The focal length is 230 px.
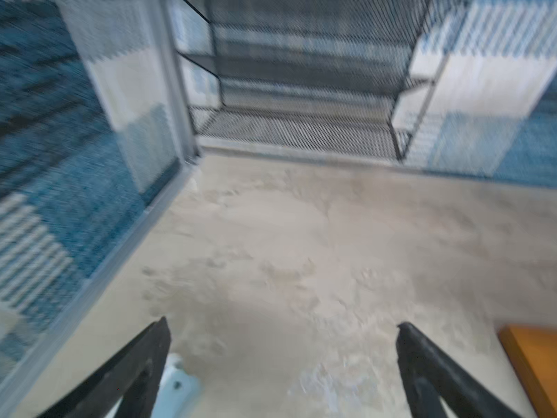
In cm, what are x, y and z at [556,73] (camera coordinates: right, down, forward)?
(44.2, -20.1, 35.7)

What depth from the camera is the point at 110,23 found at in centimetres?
33.2

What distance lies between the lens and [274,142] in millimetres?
474

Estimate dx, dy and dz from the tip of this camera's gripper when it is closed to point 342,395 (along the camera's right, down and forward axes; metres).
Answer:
(0.052, 0.099, 0.103)

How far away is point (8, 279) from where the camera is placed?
25.6cm

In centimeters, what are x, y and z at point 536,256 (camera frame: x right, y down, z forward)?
(33.7, 5.8, 29.8)

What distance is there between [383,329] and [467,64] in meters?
0.413

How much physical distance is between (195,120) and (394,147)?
41.3 cm

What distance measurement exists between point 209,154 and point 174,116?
104 mm

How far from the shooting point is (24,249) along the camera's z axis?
26.6 centimetres

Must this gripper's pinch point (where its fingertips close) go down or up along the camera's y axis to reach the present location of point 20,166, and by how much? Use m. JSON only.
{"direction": "up", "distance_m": 0.090}

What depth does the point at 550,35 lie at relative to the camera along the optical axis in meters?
0.332

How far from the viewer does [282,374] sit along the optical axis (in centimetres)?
21.1

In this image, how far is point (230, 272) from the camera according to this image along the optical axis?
0.285 m

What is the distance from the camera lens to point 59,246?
0.988ft

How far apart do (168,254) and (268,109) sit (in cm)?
29.4

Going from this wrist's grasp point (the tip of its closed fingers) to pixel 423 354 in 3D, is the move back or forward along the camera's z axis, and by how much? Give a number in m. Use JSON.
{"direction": "back", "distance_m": 0.019}

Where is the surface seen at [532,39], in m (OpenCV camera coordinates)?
(0.382, -0.239, 0.337)

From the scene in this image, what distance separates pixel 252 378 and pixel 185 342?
74 mm

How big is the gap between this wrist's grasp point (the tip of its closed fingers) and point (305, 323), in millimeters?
159

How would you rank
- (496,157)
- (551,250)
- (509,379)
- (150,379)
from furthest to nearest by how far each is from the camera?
(496,157) > (551,250) > (509,379) > (150,379)

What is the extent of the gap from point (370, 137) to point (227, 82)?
0.292 meters

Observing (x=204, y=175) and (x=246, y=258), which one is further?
(x=204, y=175)

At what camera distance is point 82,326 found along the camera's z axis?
242mm

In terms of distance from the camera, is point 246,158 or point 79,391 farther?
point 246,158

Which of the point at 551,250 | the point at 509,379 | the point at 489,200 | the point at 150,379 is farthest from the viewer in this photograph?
the point at 489,200

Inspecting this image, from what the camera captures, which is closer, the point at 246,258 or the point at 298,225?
the point at 246,258
